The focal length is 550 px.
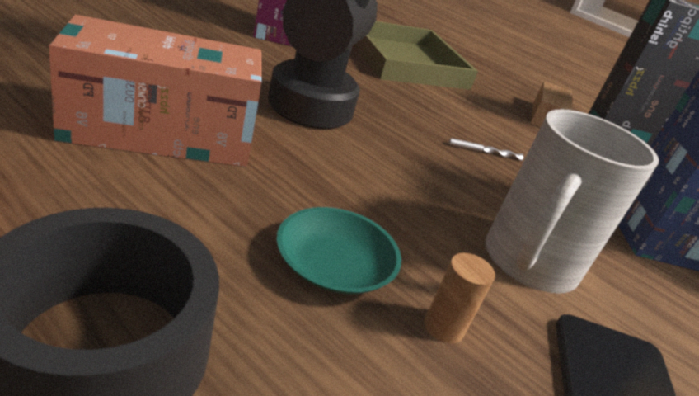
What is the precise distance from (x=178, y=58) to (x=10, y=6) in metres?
0.300

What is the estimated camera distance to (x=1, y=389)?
0.205 metres

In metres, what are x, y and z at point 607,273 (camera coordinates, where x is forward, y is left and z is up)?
(0.423, -0.198, -0.058)

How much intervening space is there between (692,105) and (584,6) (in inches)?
39.36

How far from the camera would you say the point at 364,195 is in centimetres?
42.9

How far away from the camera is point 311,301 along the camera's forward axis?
321 mm

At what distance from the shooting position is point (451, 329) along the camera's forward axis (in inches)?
12.38

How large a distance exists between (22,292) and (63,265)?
0.022 meters

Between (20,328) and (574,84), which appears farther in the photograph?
(574,84)

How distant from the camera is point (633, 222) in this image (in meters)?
0.468

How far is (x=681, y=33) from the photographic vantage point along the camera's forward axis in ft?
1.833

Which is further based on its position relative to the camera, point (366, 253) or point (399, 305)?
point (366, 253)

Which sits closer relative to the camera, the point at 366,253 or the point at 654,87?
the point at 366,253

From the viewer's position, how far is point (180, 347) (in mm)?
217

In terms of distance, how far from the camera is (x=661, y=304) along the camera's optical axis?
407 mm

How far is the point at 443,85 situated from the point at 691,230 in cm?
32.5

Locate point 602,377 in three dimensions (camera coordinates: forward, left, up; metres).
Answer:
(0.317, -0.146, -0.104)
